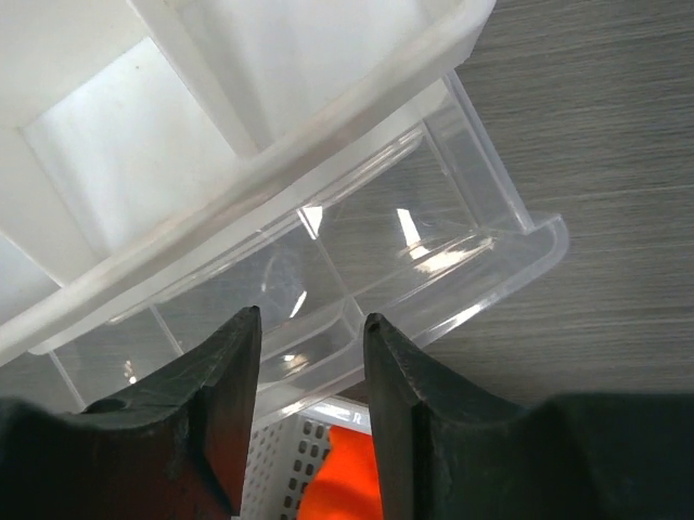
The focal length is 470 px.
Prompt: Quick sanity check: the point at 633,161 more than 500 mm out from the camera? Format: JSON
Response: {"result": false}

Prompt: Between the point at 214,68 and the point at 667,78, which is at greater depth? Format: JSON
Response: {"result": "point at 667,78"}

Prompt: closest to cam between the point at 18,138 and the point at 146,351? Format: JSON
Response: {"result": "point at 18,138"}

Prompt: The point at 539,138 is less than 700 mm from camera, true? Format: JSON
Response: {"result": true}

Prompt: What is the depth value of the point at 60,103 (mm)? Format: JSON
Response: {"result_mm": 139}

Prompt: Between the point at 214,68 and the point at 146,351, how far is it (mm)? Format: JSON
Response: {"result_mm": 286}

